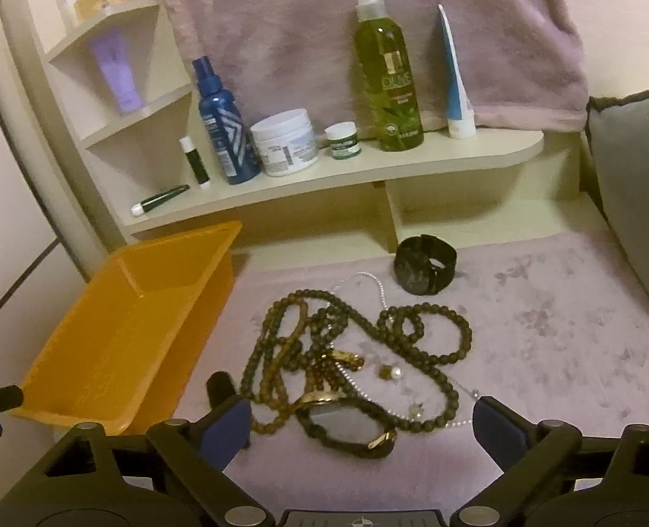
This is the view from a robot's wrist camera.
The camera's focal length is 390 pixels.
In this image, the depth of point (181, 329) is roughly 0.333 m.
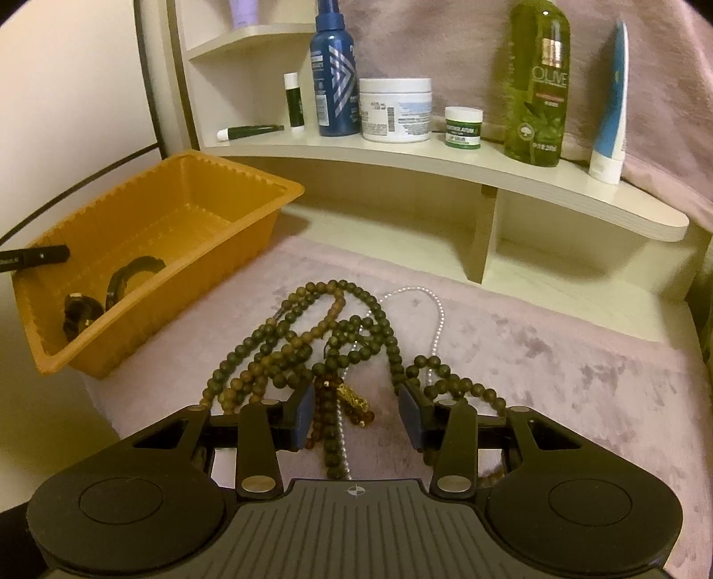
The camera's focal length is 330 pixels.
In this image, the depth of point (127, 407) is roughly 0.180 m.
